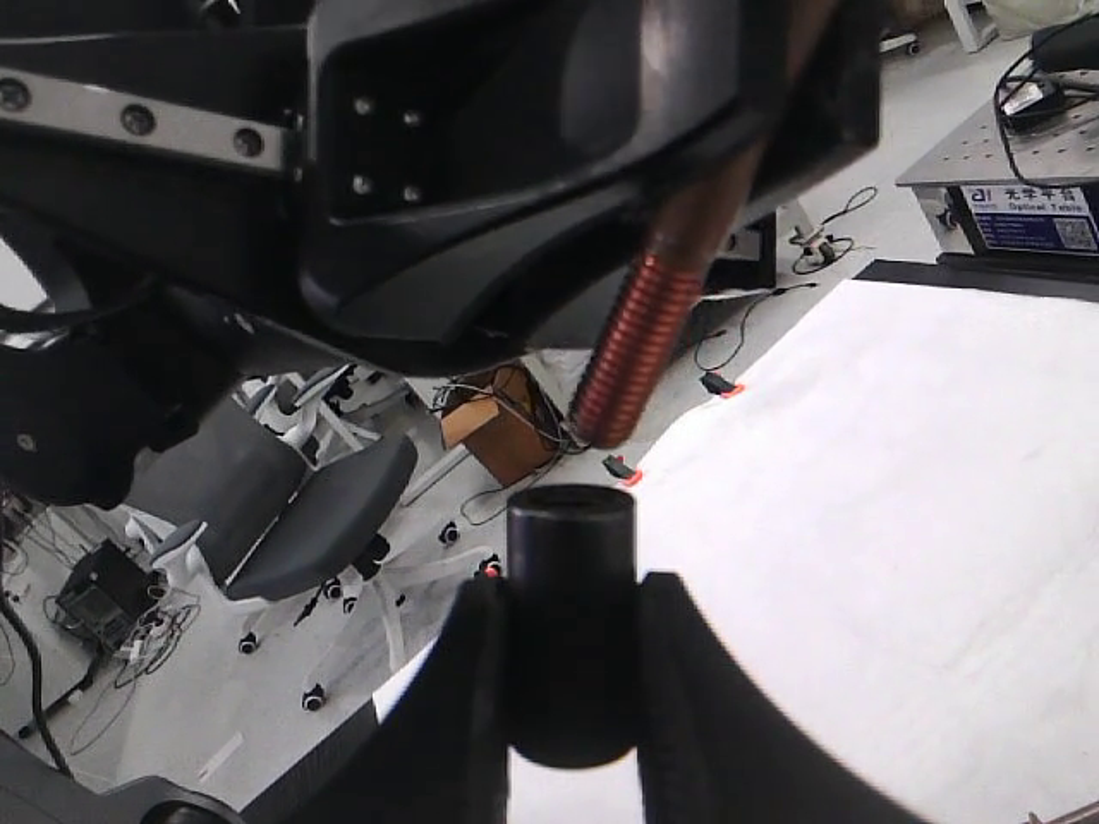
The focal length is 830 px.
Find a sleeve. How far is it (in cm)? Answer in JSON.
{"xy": [570, 660], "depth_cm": 10.1}
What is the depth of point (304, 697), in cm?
227.8
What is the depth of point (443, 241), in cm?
11.4
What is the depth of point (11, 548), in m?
3.476
